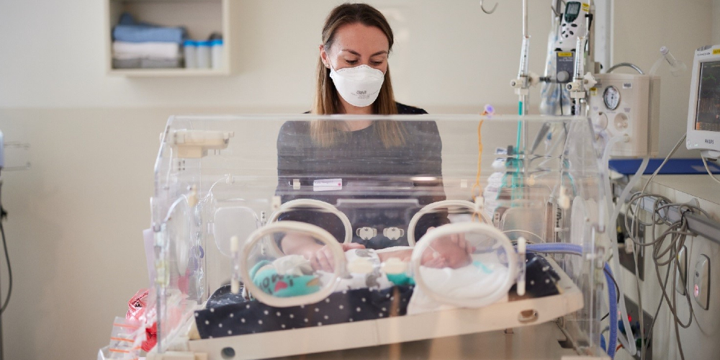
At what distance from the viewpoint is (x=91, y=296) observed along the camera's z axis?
311 cm

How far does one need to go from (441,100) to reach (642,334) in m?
1.39

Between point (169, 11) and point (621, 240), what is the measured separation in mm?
2107

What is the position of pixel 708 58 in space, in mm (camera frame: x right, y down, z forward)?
(982, -341, 1840)

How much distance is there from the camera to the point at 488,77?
9.52 ft

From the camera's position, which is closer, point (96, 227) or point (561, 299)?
point (561, 299)

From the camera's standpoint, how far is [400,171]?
1.55 metres

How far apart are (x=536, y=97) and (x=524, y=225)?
1.50m

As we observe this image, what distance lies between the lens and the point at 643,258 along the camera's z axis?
7.12 feet

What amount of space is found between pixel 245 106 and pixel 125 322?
164 cm

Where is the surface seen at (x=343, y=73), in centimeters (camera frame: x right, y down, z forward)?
(-5, -29, 177)

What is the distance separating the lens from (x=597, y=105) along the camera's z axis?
228 cm

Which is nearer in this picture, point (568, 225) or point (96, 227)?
point (568, 225)

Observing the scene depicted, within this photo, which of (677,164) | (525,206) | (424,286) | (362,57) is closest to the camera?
(424,286)

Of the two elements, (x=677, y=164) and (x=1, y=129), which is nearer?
(x=677, y=164)

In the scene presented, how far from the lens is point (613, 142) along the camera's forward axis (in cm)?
204

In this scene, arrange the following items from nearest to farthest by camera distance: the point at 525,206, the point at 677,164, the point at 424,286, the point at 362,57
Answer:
the point at 424,286
the point at 525,206
the point at 362,57
the point at 677,164

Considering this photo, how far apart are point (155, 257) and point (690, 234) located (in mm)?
1310

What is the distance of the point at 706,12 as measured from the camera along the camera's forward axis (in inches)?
99.0

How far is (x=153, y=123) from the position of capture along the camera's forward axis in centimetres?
300

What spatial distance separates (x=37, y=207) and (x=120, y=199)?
1.26 feet

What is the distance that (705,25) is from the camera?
2516mm

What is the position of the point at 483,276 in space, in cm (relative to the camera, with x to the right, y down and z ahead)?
(25, 19, 131)
